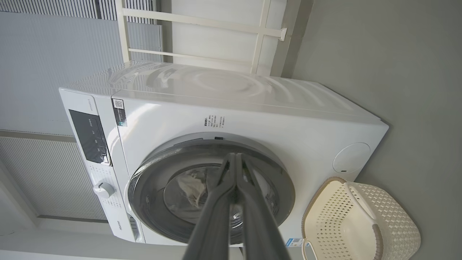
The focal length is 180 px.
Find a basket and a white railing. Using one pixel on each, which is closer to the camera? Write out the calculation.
Basket: at (358, 226), depth: about 52.9 cm
White railing: at (260, 30), depth: about 96.1 cm
Depths: 52.9 < 96.1
Closer to the camera: basket
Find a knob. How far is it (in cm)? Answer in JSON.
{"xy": [103, 190], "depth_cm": 48.8}
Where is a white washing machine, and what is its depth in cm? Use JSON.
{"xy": [162, 116], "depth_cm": 38.6}
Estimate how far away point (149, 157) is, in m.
0.401
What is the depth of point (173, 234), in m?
0.563
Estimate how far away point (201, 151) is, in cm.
38.3
